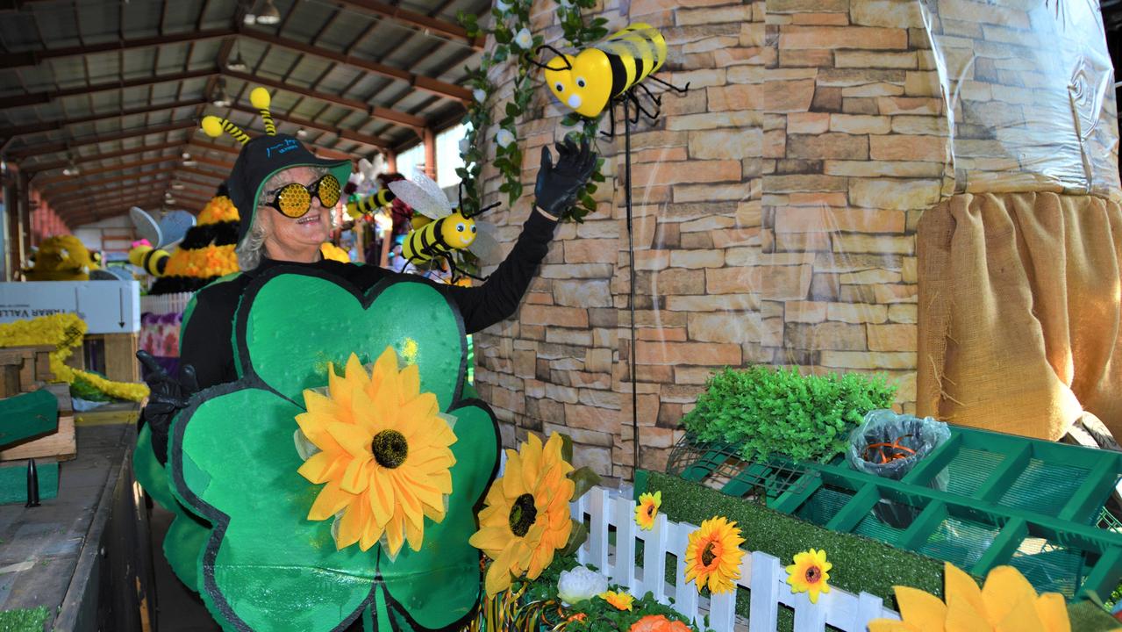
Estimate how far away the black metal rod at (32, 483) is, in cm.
197.1
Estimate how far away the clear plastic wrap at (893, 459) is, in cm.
149.6
